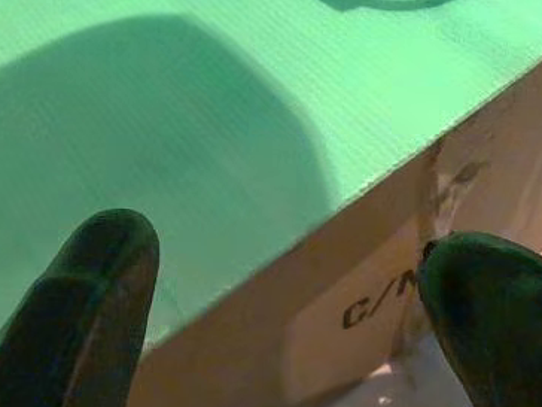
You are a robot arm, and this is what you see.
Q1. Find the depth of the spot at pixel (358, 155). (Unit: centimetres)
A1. 21.1 centimetres

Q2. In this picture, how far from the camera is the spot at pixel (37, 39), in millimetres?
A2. 252 millimetres

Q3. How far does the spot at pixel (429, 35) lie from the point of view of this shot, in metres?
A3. 0.233 metres

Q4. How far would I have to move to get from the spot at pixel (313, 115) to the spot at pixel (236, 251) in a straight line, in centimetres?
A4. 5.8 centimetres

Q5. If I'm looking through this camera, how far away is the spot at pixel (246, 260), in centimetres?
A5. 19.7 centimetres

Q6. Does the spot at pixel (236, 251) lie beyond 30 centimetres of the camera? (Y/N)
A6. N

